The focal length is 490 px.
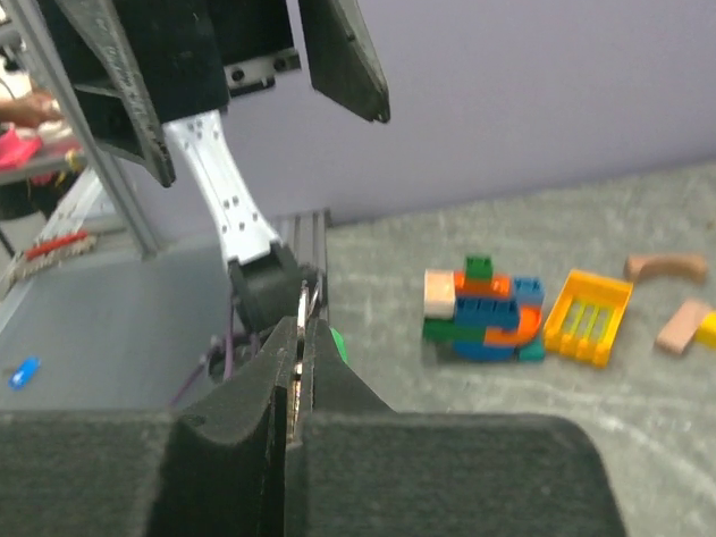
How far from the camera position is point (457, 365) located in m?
0.55

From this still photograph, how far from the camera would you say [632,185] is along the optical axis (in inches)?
29.56

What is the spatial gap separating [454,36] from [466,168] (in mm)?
200

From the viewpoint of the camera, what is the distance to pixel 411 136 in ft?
2.43

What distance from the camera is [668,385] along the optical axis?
0.49 m

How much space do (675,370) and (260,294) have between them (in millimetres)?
416

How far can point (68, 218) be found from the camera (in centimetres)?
94.7

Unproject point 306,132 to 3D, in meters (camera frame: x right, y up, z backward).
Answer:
(-0.076, 0.201, -0.722)

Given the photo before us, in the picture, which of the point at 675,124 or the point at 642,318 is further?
the point at 675,124

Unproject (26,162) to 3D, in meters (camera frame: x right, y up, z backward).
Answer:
(-0.816, 0.260, -1.147)

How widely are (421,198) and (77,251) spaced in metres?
0.61

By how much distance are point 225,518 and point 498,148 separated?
2.555ft

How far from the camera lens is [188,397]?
0.56 metres

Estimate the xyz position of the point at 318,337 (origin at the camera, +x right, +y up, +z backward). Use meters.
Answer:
(-0.010, -0.017, -0.121)

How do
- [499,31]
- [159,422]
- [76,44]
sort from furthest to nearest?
[499,31] → [76,44] → [159,422]

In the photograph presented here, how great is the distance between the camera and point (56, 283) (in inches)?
30.70

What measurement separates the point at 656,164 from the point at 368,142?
46.3cm

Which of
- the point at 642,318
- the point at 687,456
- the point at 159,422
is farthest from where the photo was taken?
the point at 642,318

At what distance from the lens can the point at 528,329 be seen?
530mm

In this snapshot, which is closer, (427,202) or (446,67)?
(446,67)

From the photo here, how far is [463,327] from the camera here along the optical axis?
0.52m

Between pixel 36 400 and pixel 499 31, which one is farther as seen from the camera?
pixel 499 31

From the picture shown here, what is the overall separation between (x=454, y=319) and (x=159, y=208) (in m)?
0.51
